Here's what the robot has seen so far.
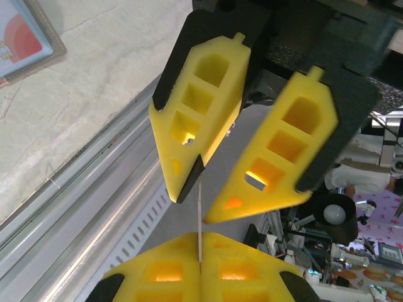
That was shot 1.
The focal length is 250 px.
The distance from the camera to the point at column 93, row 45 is 0.250 m.
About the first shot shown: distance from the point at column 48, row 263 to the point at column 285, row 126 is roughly 0.254 m
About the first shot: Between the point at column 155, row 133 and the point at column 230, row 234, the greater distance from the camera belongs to the point at column 230, row 234.
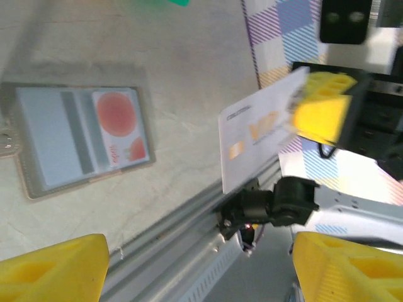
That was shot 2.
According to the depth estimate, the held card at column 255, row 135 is 0.144 m from the camera.
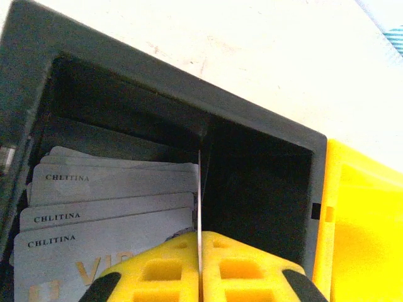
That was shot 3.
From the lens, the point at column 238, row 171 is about 0.138 m away.
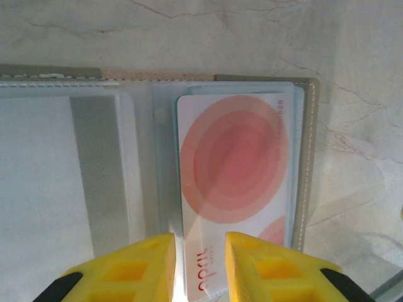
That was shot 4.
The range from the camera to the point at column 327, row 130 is 0.144 m.
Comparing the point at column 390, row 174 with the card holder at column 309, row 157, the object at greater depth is the point at column 390, row 174.
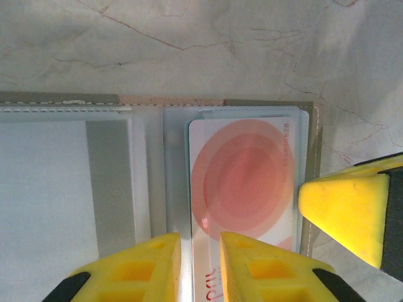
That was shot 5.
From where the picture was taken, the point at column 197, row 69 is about 0.101 m away.
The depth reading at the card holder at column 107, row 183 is 0.082 m.
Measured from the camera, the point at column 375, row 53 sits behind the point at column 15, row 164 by 0.085 m.
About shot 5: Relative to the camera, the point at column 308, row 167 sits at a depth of 0.140 m.
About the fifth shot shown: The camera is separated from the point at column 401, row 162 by 0.099 m.
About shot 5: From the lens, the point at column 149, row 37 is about 0.090 m away.
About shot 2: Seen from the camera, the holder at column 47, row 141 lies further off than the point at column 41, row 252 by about 0.154 m.
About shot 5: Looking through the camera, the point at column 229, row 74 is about 0.108 m away.
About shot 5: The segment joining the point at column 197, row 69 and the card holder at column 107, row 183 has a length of 0.056 m.
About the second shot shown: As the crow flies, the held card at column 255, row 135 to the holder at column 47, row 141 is 0.193 m.
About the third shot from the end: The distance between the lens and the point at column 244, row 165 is 0.135 m.
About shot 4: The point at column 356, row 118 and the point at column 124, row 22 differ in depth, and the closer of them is the point at column 124, row 22.
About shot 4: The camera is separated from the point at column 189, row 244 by 0.099 m.
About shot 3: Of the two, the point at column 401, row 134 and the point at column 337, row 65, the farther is the point at column 401, row 134.
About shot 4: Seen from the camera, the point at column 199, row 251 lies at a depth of 0.102 m.
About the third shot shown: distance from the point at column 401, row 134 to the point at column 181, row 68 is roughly 0.371 m
